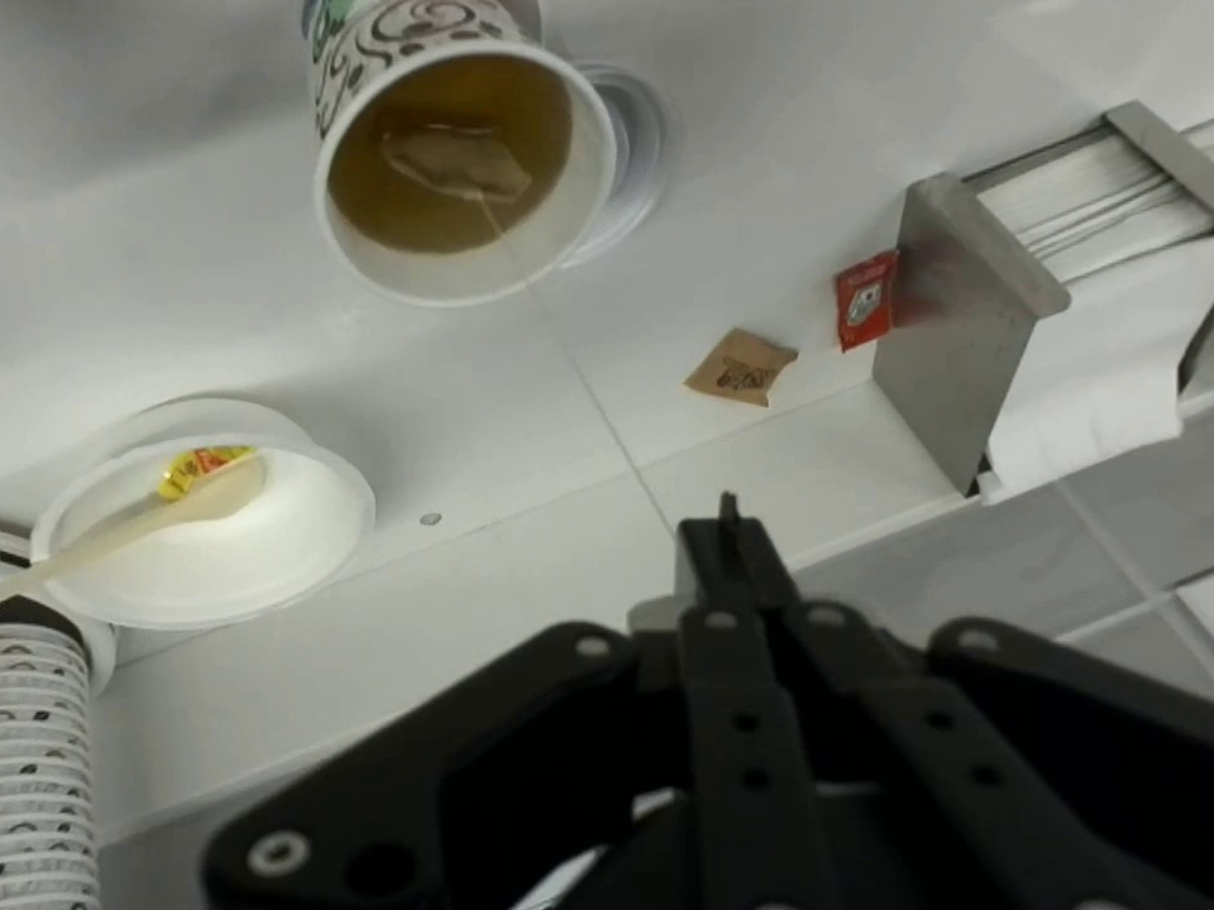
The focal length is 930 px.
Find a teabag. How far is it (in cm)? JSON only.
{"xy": [454, 159], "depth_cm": 32.3}
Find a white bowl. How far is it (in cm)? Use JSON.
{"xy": [206, 573], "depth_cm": 49.9}
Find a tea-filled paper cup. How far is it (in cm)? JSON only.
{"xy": [420, 61], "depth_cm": 23.4}
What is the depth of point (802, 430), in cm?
62.8
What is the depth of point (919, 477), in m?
0.603
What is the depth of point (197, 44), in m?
0.323
